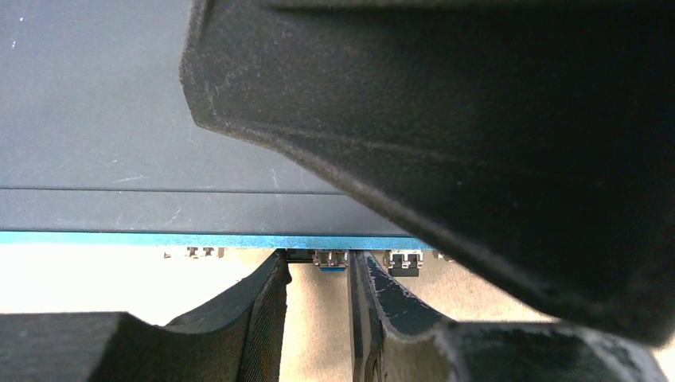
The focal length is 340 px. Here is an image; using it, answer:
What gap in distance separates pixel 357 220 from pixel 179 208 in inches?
2.69

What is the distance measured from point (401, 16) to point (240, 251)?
152 mm

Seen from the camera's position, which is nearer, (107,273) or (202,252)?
(202,252)

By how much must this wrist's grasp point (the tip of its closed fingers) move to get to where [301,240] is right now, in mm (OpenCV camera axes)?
(-8, -6, -18)

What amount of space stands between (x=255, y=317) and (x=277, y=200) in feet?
0.184

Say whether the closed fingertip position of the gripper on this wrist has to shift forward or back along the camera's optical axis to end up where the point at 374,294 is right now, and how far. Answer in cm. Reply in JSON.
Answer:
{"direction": "back", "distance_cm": 5.0}

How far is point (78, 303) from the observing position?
0.161m

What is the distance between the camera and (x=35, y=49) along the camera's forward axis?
13.6 centimetres

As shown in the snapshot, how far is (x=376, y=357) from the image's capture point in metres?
0.095

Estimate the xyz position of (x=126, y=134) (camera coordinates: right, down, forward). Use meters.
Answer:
(-0.085, -0.023, 0.133)

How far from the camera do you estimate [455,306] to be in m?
0.170

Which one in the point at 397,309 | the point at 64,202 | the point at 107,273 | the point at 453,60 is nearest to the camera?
the point at 453,60

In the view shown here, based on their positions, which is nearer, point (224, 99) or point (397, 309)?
point (224, 99)

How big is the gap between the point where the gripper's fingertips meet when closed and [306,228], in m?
0.021

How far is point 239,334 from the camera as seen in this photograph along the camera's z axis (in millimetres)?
70

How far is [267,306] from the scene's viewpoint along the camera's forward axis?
9.7 cm

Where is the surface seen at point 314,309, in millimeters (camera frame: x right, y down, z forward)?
(-14, 57, 167)

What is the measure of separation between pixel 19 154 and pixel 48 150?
0.010 m

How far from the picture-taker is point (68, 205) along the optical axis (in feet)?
0.421

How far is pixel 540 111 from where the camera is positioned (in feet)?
0.101

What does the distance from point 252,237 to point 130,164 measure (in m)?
0.056

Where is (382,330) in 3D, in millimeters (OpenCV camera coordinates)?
(10, 33, 82)

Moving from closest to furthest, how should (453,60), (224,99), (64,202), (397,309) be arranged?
1. (453,60)
2. (224,99)
3. (397,309)
4. (64,202)

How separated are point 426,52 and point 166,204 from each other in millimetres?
123

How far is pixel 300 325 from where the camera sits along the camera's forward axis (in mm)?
165

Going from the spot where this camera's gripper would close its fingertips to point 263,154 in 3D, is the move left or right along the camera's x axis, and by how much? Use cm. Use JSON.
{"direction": "left", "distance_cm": 2.3}

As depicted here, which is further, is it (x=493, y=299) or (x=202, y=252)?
(x=493, y=299)
